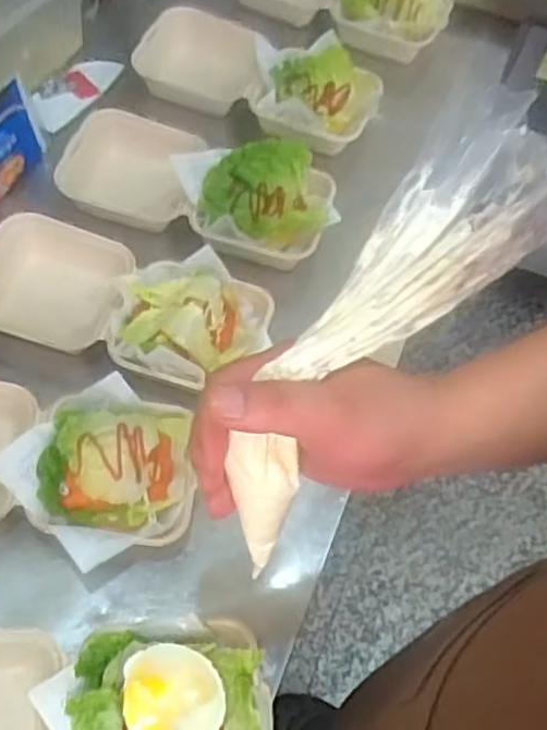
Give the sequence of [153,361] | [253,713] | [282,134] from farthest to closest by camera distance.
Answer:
1. [282,134]
2. [153,361]
3. [253,713]

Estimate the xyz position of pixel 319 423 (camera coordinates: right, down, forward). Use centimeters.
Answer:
(2.2, 2.9, 36.1)

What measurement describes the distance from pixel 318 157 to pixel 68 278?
335 mm

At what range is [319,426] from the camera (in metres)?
0.361

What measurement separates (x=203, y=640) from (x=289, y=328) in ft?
1.222

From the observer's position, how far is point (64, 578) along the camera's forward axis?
616mm

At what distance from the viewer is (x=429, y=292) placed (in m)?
0.380

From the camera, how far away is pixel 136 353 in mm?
711

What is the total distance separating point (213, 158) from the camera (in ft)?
2.898

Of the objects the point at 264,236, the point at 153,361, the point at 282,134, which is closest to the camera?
the point at 153,361

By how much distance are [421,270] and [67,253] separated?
1.723 ft

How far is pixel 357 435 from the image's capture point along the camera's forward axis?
368 millimetres

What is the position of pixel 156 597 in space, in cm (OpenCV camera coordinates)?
(-10.3, 20.4, 62.0)

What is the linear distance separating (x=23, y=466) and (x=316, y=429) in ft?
1.193

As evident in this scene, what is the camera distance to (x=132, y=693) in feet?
1.661

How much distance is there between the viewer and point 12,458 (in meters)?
0.627

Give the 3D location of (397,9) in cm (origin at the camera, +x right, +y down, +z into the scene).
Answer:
(16.2, -47.2, 109.9)

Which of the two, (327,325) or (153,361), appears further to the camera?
(153,361)

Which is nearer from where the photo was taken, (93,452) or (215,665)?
(215,665)

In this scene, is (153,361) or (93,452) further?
(153,361)

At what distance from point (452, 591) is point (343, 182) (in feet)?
3.085

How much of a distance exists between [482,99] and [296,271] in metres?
0.431

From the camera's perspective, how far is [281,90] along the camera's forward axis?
98.9 cm
